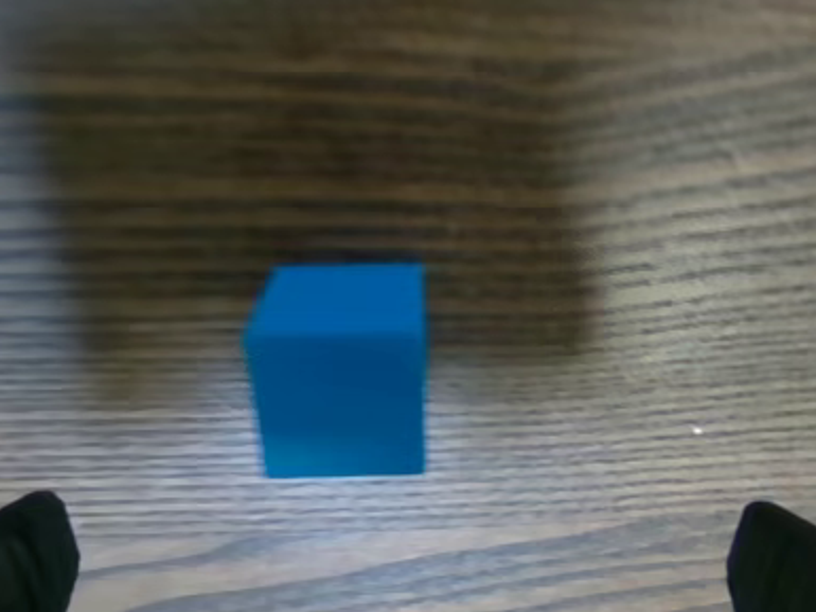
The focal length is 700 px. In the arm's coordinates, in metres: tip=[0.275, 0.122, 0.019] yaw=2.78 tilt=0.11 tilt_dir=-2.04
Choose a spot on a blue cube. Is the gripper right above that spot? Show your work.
Blue cube: at (340, 367)
Going straight down, the gripper lands at: (399, 497)
Offset right in the image ≈ -0.009 m
Offset up in the image ≈ 0.022 m
Image right, in the arm's axes = (cos(yaw), sin(yaw)) = (cos(2.78), sin(2.78)) = (-0.935, 0.354)
Image up, in the arm's axes = (-sin(yaw), cos(yaw)) = (-0.354, -0.935)
Move = offset right * image right + offset up * image up = -0.009 * (-0.935, 0.354) + 0.022 * (-0.354, -0.935) = (0.001, -0.024) m
New position = tip + move = (0.275, 0.122) + (0.001, -0.024) = (0.276, 0.098) m
Distance to move = sqrt(0.001^2 + (-0.024)^2) = 0.024 m
Lined up (within 0.02 m)? 0.024 >= 0.02, so no
